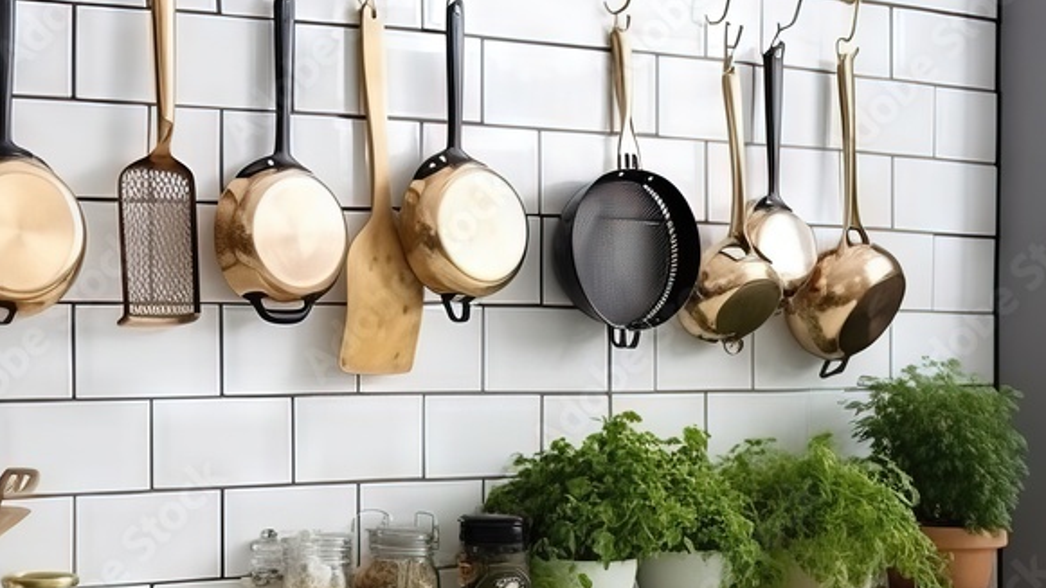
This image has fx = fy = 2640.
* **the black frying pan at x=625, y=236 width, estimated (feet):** 0.4
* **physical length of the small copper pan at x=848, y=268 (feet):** 1.0
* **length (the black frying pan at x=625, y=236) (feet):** 1.0
